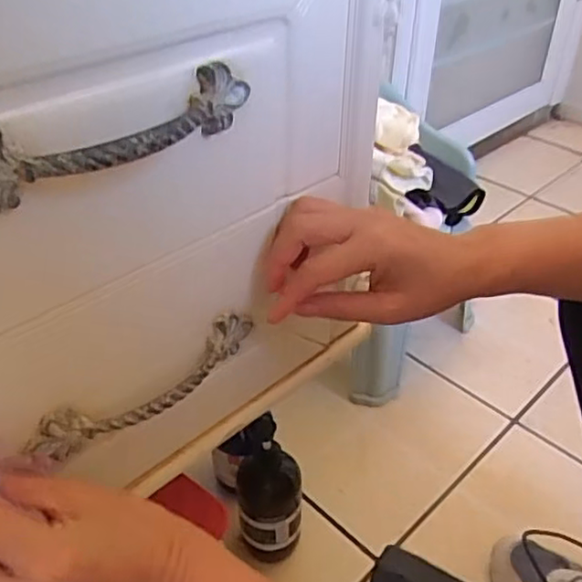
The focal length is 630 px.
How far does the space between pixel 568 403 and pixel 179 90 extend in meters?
0.886

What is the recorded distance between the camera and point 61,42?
0.260 m

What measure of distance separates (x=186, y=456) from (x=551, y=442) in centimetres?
63.9

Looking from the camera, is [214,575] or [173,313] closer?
[214,575]

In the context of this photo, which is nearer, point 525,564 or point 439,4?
point 525,564

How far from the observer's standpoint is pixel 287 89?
37.8 centimetres

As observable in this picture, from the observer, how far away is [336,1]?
1.200 ft

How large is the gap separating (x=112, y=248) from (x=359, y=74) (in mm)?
204

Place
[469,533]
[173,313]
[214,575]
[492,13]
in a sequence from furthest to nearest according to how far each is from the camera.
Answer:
1. [492,13]
2. [469,533]
3. [173,313]
4. [214,575]

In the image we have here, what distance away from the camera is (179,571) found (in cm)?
30.6

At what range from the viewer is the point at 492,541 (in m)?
0.762

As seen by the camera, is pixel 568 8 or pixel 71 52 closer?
pixel 71 52

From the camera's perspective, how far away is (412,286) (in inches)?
15.19

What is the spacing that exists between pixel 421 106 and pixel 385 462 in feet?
2.818

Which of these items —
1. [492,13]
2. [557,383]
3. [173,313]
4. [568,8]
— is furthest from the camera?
[568,8]

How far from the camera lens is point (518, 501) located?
2.659ft

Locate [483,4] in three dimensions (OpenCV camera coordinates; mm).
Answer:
(410, -611, 1335)

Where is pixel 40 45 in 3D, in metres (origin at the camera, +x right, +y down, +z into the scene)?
(-0.102, -0.100, 0.254)

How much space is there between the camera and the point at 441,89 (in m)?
1.430

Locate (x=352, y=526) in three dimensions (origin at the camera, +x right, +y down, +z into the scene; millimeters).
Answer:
(77, 295, 783)

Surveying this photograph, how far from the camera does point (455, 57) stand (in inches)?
54.23

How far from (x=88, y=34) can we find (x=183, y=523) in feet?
0.793

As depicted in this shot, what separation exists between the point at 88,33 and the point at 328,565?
2.160 ft
